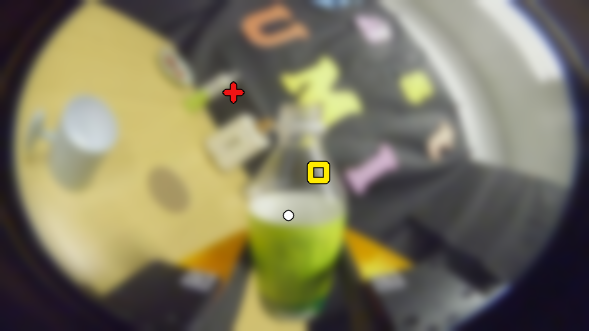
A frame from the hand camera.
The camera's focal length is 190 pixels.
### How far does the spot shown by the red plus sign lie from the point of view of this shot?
0.780 meters

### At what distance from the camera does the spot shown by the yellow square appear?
0.106 meters

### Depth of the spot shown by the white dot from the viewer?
0.096 meters

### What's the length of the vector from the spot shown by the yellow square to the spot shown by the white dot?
0.032 meters

